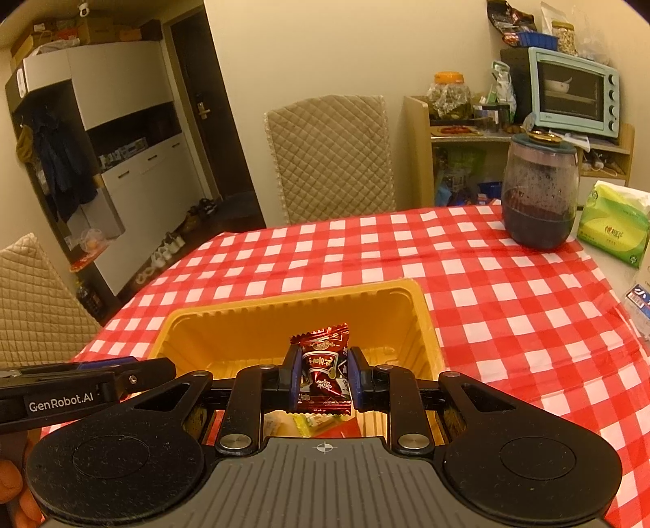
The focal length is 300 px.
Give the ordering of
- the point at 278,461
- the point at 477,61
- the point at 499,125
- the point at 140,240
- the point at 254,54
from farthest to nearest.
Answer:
the point at 140,240
the point at 254,54
the point at 477,61
the point at 499,125
the point at 278,461

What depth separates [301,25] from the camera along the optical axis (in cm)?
90.0

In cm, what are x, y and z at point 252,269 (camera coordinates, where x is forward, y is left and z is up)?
(47.8, 11.5, 1.7)

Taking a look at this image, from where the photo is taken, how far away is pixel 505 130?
0.800 m

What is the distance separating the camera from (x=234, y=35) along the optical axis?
936mm

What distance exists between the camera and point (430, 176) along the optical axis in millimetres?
894

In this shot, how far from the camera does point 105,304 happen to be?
182.7 centimetres

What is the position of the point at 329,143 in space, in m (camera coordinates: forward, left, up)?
(1.003, -0.019, 0.486)

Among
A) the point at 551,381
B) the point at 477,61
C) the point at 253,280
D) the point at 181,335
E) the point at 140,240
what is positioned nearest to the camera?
the point at 551,381

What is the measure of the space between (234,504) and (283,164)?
3.656 feet

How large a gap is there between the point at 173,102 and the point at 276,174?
2364 millimetres

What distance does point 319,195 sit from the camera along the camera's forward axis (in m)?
1.108

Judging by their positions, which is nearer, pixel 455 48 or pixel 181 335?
pixel 181 335

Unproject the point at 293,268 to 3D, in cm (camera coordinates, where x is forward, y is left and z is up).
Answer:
(45.6, 4.6, 1.9)

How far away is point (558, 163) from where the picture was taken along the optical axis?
297 mm

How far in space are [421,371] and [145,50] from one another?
3.241 metres

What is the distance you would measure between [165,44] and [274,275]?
3.194 m

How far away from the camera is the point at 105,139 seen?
1.748 meters

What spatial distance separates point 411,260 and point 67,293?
101.5 cm

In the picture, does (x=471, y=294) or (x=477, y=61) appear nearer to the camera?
(x=471, y=294)

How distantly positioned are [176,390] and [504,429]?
89mm

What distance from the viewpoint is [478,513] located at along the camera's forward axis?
0.115 feet
